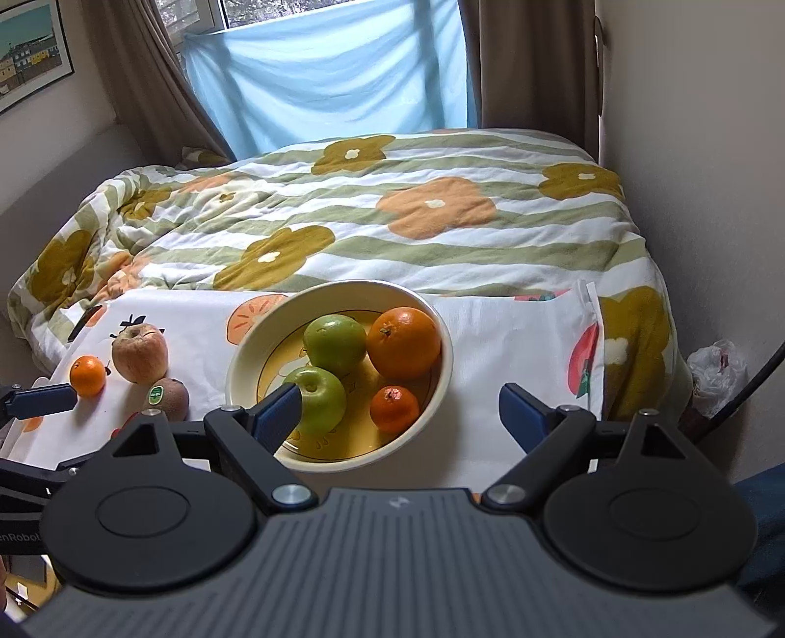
measured depth of the yellow bowl = 35cm
the orange at (405,342) aperture needed = 6cm
range the yellow bowl at (271,351) to the orange at (405,342) = 15cm
